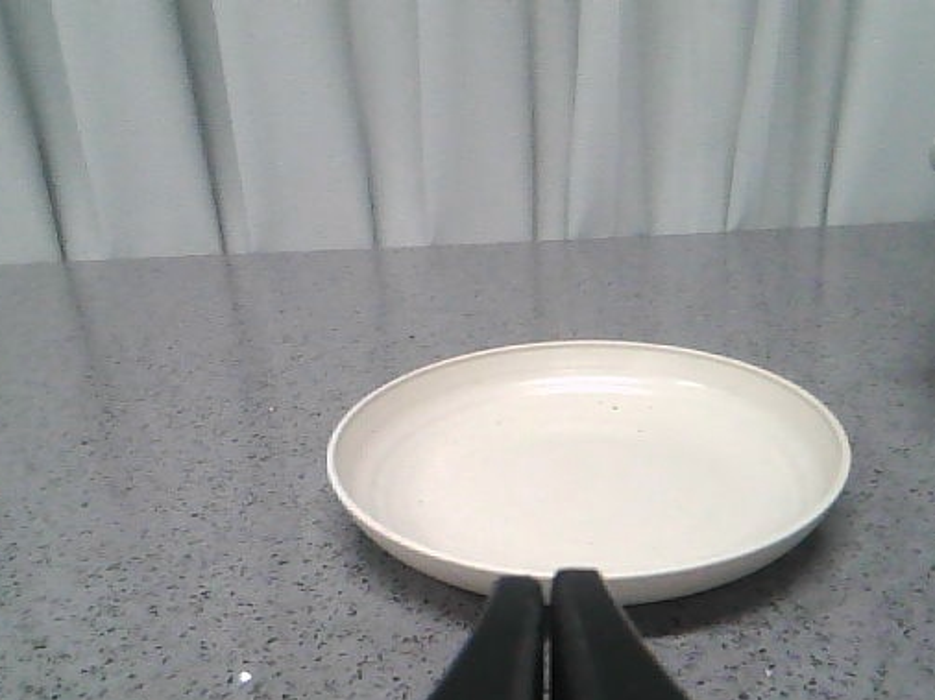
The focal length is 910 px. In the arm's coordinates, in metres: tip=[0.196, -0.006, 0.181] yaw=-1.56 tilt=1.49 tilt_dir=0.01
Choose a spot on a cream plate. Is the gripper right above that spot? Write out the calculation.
Cream plate: at (667, 470)
Going straight down, the gripper lands: below the image
Gap right in the image ≈ 0.050 m
Gap up in the image ≈ 0.225 m
Image right, in the arm's axes = (cos(yaw), sin(yaw)) = (cos(-1.56), sin(-1.56)) = (0.011, -1.000)
Image up, in the arm's axes = (-sin(yaw), cos(yaw)) = (1.000, 0.011)
Move = gap right × image right + gap up × image up = 0.050 × (0.011, -1.000) + 0.225 × (1.000, 0.011) = (0.226, -0.048) m
Target = tip + move = (0.196, -0.006) + (0.226, -0.048) = (0.422, -0.054) m
Distance to move = √(0.226² + (-0.048)²) = 0.231 m
Lined up (within 0.02 m)? 0.231 ≥ 0.02, so no
